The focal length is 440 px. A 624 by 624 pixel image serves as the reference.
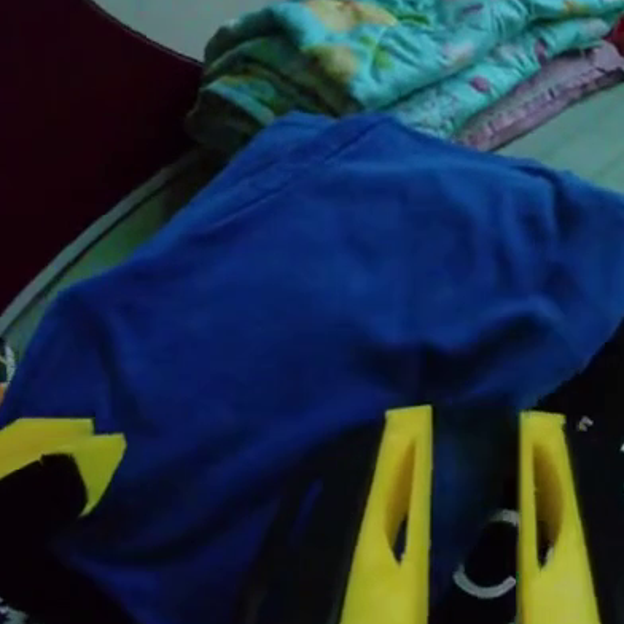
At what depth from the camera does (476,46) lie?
487mm

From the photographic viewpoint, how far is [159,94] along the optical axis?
731mm

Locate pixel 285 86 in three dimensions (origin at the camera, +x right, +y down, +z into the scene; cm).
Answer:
(-4.6, -26.3, 51.9)

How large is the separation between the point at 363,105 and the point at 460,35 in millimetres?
168

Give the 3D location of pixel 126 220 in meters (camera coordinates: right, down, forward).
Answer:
(-0.324, -0.164, 0.777)

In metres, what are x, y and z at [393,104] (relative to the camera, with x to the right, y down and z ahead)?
(0.076, -0.237, 0.488)

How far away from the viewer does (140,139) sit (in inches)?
29.62

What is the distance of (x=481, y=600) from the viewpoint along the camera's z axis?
163 mm

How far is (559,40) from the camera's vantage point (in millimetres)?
543

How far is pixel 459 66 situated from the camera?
1.586 ft

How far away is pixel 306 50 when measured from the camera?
0.490 metres

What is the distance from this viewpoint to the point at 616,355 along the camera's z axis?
0.556ft

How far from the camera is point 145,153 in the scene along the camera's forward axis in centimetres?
76.9

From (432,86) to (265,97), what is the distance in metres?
0.193
